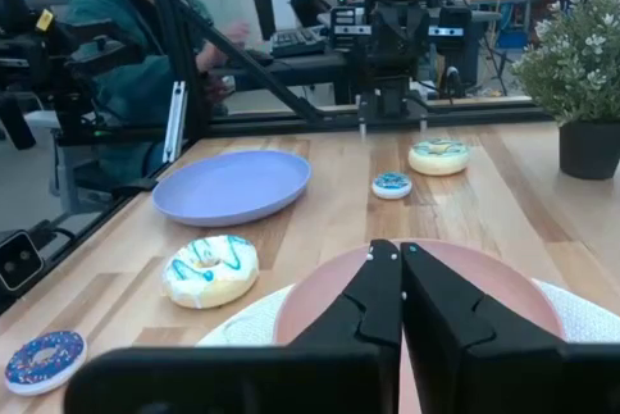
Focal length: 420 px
If the cream donut at pixel <210, 271> were turned to face away from the blue-iced donut at pixel <42, 364>, which way would it face in the image, right or left?
Answer: Right
Should a centred tool travel away from or towards the right side of the frame to grab the cream donut at pixel <210, 271>?
Answer: Away from
With the camera held level facing south, which way from centre lies the blue-iced donut at pixel <42, 364>, west or east?
Answer: East
If you slide a sheet of paper down over the printed photo from its top edge, which of the cream donut at pixel <210, 271> or the blue-iced donut at pixel <42, 364> gets hidden first?
Answer: The cream donut
